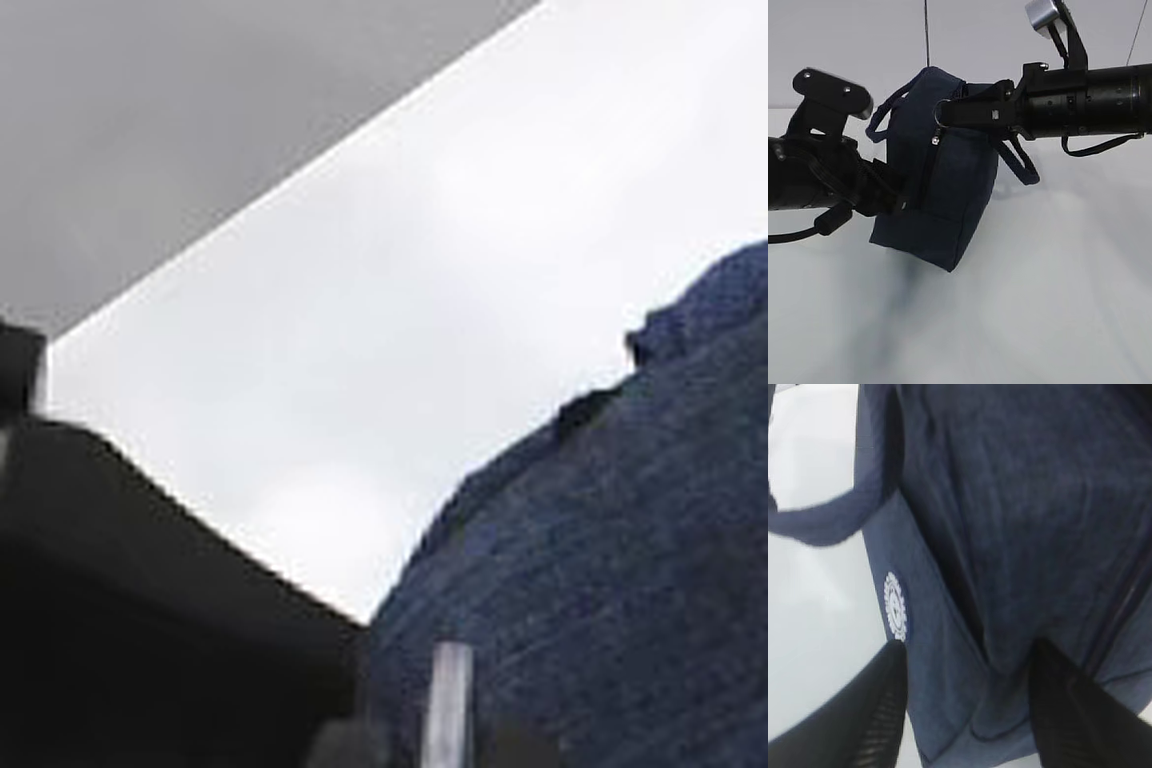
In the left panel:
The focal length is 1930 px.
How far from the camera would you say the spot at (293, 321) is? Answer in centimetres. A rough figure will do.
about 67 centimeters
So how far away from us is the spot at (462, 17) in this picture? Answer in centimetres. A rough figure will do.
about 115 centimeters
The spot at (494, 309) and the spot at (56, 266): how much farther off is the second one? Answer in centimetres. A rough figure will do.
about 54 centimeters
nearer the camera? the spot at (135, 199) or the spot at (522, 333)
the spot at (522, 333)
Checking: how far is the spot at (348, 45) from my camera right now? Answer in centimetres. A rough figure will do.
about 114 centimeters
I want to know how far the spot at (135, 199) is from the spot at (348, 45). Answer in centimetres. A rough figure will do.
about 15 centimeters
